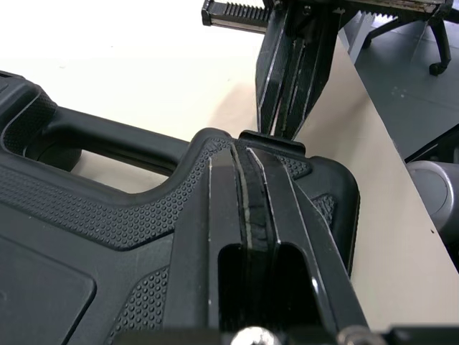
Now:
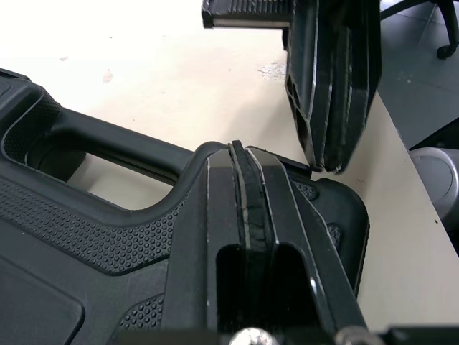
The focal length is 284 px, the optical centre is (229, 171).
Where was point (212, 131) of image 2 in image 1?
hidden
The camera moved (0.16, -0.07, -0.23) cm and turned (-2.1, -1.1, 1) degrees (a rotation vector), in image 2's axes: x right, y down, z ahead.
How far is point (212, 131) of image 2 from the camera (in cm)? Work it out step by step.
In image 1: hidden, so can't triangulate
Estimated depth ≈ 16.8 cm
